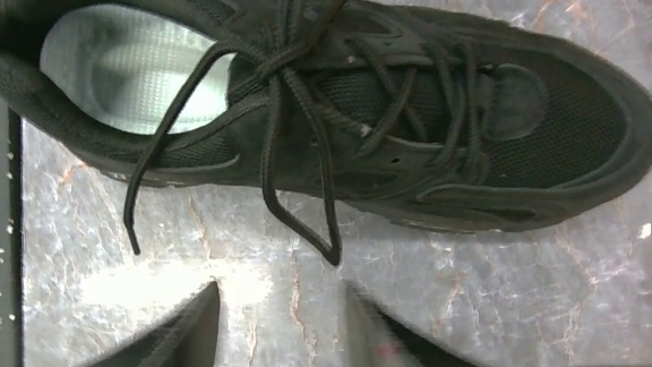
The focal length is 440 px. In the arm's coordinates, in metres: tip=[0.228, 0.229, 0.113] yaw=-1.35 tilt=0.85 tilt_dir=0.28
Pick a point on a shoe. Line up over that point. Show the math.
Shoe: pixel (442, 120)
Spot straight below the gripper: (296, 267)
Error right in the picture ≈ 0.057 m
Error up in the picture ≈ 0.062 m
Picture right, in the arm's axes = (cos(yaw), sin(yaw)) = (cos(-1.35), sin(-1.35)) = (0.219, -0.976)
Picture up, in the arm's axes = (-sin(yaw), cos(yaw)) = (0.976, 0.219)
Move = error right * picture right + error up * picture up = 0.057 * (0.219, -0.976) + 0.062 * (0.976, 0.219) = (0.073, -0.042) m
Target = tip + move = (0.228, 0.229) + (0.073, -0.042) = (0.301, 0.187) m
Length of the move = sqrt(0.073^2 + (-0.042)^2) = 0.084 m
Lined up before the move (within 0.02 m)? 0.084 >= 0.02, so no
